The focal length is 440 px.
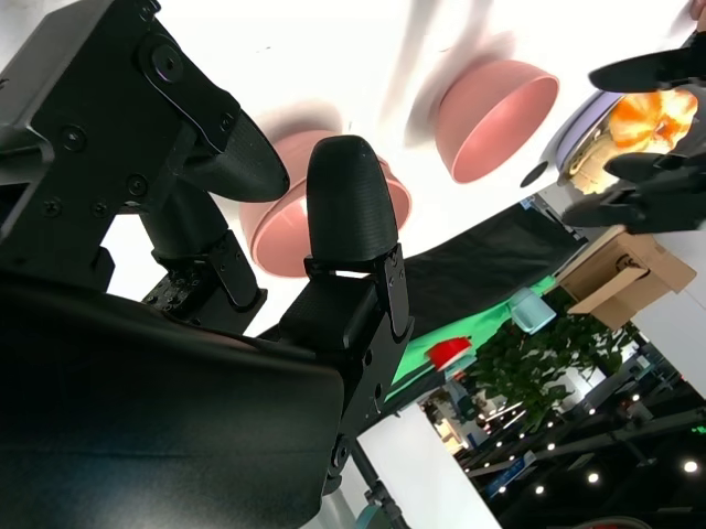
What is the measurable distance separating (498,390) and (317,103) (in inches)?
144.12

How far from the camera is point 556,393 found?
11.753 ft

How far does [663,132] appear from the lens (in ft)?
2.055

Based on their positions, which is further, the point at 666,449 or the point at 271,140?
the point at 666,449

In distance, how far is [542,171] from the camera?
75.0 centimetres

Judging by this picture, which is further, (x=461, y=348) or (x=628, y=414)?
(x=628, y=414)

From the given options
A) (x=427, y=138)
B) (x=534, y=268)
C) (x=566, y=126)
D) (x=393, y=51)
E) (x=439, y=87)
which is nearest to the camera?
(x=393, y=51)

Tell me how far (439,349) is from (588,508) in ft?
16.321

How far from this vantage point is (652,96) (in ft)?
1.945

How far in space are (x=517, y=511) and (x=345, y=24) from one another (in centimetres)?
578.2

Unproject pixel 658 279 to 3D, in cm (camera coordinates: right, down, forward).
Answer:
(127.1, 4.8, 181.2)

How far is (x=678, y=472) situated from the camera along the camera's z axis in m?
4.385

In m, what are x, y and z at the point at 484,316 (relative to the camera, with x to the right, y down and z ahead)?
(0.298, 0.113, 1.006)

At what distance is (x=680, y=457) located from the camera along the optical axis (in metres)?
4.416

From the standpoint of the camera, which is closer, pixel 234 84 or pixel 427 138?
pixel 234 84

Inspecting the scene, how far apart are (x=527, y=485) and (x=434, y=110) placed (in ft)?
18.307

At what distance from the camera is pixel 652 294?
1.871m

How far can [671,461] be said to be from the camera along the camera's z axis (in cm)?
445.0

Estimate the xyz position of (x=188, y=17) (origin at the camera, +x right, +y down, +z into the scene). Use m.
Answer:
(-0.081, -0.121, 0.207)

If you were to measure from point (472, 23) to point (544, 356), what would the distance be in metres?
3.649

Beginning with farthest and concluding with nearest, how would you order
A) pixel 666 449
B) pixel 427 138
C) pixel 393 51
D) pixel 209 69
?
pixel 666 449, pixel 427 138, pixel 393 51, pixel 209 69

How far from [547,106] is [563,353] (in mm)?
3590

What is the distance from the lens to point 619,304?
1.932 m
